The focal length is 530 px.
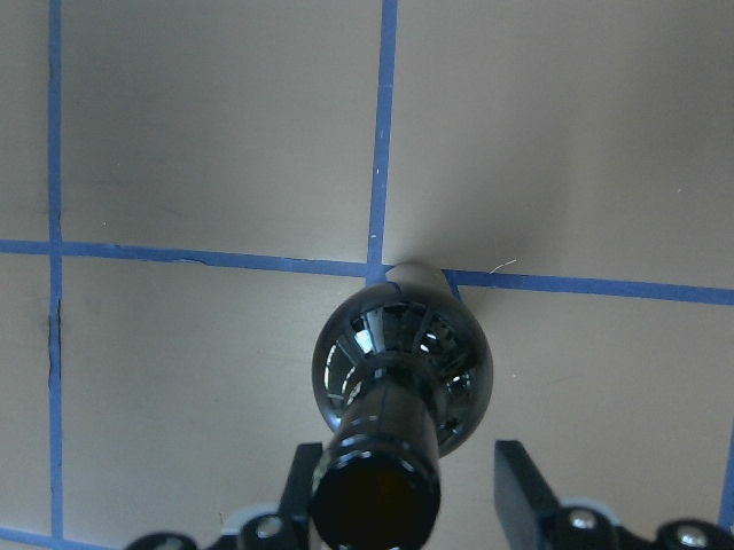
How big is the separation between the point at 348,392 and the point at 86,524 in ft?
1.16

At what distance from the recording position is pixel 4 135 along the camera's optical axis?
394 millimetres

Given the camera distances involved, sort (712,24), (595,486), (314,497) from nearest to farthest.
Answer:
(314,497) → (712,24) → (595,486)

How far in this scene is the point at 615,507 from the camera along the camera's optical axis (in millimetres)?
351

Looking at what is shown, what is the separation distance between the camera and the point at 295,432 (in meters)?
0.38

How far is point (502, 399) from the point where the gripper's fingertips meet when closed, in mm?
212

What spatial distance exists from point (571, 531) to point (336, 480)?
0.164 ft

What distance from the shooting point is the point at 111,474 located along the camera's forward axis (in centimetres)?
40.8

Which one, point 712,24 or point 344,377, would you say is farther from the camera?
point 712,24

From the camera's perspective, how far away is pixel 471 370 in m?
0.20

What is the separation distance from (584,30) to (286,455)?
34.7 cm

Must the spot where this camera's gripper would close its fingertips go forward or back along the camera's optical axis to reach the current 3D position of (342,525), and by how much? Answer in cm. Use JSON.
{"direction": "back", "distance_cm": 4.2}

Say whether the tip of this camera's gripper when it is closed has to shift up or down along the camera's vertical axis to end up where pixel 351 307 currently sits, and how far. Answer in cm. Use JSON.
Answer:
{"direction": "up", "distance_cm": 4.6}

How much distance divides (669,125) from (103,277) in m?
0.40

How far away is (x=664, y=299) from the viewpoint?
1.093ft

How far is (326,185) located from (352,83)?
69 millimetres

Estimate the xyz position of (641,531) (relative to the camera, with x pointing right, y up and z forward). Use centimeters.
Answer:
(17.8, -17.2, 35.0)

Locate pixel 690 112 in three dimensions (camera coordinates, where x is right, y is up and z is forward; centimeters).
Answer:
(19.3, 9.7, 32.1)

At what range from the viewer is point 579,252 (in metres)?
0.34

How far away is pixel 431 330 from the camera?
19.5 cm

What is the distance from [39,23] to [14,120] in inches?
2.87

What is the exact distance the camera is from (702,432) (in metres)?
0.34

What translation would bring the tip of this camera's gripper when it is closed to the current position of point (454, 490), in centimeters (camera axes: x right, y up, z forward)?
(4.5, -9.2, 20.8)

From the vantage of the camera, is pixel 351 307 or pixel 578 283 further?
pixel 578 283

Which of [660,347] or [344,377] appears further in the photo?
[660,347]

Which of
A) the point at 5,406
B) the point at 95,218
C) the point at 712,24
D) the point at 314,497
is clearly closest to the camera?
the point at 314,497

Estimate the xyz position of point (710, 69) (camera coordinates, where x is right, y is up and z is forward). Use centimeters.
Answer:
(20.2, 12.2, 31.7)
